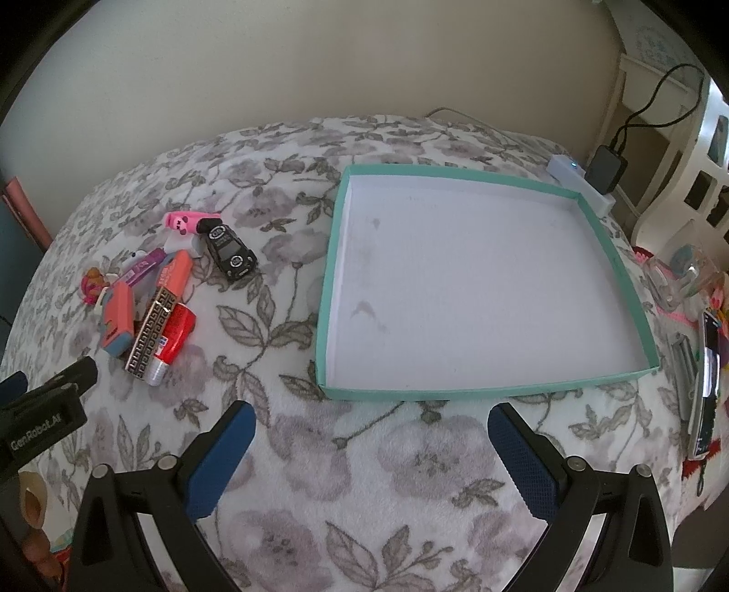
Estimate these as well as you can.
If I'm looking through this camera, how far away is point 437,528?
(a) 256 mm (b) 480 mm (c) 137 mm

c

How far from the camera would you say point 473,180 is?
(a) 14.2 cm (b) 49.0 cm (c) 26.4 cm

c

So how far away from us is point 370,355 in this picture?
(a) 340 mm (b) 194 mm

b

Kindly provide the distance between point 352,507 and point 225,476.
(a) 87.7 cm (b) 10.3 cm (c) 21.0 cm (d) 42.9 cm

b

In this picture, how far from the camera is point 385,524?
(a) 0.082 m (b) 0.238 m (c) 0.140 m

c

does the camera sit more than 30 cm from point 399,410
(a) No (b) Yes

a

